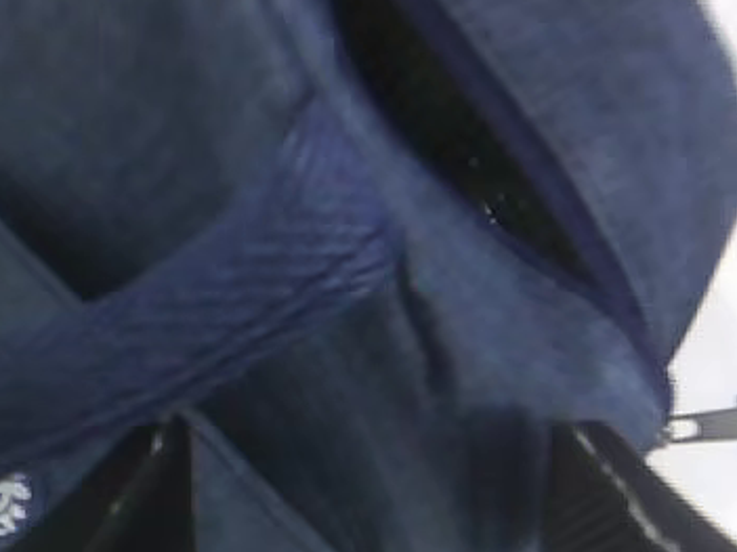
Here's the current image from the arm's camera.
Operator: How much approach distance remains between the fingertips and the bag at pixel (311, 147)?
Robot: 0.7 inches
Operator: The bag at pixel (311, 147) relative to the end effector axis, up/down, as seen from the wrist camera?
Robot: Up 1.5 inches
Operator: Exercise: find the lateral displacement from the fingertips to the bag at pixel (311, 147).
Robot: Left 0.3 inches
